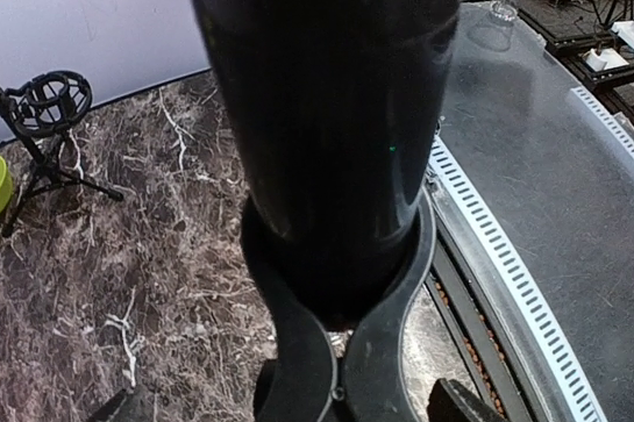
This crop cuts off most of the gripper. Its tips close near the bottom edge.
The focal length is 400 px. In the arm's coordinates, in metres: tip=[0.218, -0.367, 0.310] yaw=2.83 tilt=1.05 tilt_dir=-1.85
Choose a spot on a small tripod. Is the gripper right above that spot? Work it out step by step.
Small tripod: at (40, 111)
Spot straight below the gripper: (291, 408)
Offset right in the picture ≈ -0.286 m
Offset up in the picture ≈ 0.298 m
Picture right, in the arm's axes = (cos(yaw), sin(yaw)) = (cos(2.83), sin(2.83)) = (-0.952, 0.307)
Picture up, in the arm's axes = (-sin(yaw), cos(yaw)) = (-0.307, -0.952)
Move = offset right × picture right + offset up × picture up = -0.286 × (-0.952, 0.307) + 0.298 × (-0.307, -0.952) = (0.181, -0.371) m
New position = tip + move = (0.218, -0.367) + (0.181, -0.371) = (0.399, -0.738) m
Length of the move = √(0.181² + (-0.371)²) = 0.413 m
Lined up (within 0.02 m)? 0.413 ≥ 0.02, so no
